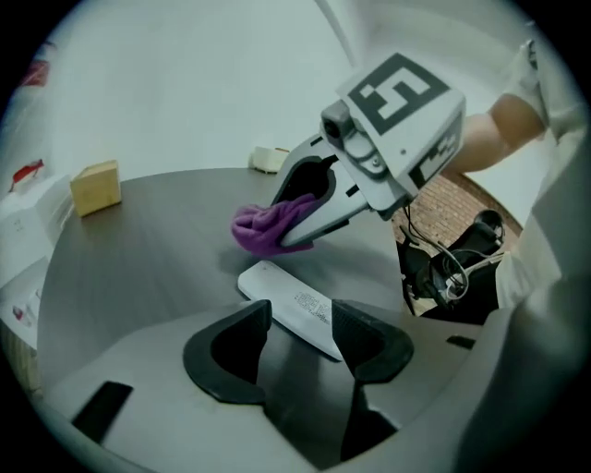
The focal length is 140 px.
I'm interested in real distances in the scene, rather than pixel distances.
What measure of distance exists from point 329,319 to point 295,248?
8.5cm

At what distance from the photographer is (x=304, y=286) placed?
142 mm

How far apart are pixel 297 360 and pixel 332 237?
0.229 meters

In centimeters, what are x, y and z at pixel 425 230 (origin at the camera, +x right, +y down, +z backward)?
(156.6, -5.4, -135.5)

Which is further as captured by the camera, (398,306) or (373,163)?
(398,306)

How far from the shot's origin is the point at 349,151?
0.092 m

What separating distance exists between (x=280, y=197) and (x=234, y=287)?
0.112m

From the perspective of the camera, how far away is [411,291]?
1050 millimetres

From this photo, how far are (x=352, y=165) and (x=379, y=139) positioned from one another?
3.9 centimetres

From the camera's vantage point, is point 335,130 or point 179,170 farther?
point 179,170

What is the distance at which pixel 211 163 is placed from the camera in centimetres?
55.1

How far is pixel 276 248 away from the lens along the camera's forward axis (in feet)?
0.493

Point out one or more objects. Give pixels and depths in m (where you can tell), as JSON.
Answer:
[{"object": "small cardboard box", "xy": [95, 187]}, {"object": "remote", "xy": [286, 305], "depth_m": 0.122}]

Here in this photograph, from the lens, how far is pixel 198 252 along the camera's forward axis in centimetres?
16.3

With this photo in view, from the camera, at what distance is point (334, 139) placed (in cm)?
10.2

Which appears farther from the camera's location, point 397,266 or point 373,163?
point 397,266

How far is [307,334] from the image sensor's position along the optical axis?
10.2 cm

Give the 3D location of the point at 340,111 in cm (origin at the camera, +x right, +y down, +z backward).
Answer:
(3.1, -9.0, -7.9)
